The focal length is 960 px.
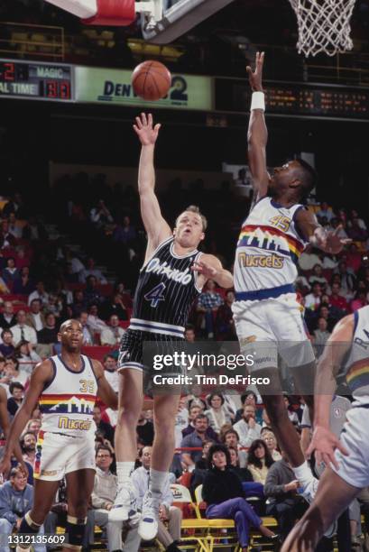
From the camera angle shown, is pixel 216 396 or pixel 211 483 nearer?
pixel 211 483

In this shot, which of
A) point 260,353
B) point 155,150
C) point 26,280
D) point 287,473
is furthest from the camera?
point 155,150

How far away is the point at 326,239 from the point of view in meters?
7.01

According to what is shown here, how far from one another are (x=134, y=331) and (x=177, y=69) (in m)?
13.0

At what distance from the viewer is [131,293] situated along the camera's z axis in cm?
1923

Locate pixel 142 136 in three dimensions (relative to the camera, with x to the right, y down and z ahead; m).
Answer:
(-0.36, -1.19, 8.20)

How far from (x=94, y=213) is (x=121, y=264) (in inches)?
56.8

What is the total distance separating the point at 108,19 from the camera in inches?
333

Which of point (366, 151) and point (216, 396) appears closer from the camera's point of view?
point (216, 396)

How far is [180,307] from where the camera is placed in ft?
25.9

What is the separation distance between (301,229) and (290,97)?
13232 mm

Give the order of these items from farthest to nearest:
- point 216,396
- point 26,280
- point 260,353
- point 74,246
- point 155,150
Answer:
1. point 155,150
2. point 74,246
3. point 26,280
4. point 216,396
5. point 260,353

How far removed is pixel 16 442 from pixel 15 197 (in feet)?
41.7

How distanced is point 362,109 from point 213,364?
948cm

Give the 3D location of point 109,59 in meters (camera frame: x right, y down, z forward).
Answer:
(-1.51, -4.35, 19.39)

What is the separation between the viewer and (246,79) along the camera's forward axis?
2027 cm

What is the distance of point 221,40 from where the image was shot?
71.2 ft

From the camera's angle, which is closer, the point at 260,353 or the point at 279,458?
the point at 260,353

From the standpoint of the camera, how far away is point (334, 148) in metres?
26.6

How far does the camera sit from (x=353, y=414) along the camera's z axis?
565 centimetres

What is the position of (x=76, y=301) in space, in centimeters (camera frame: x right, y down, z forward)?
(-191, 45, 1700)

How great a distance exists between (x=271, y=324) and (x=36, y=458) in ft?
9.01

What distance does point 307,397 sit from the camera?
766 centimetres
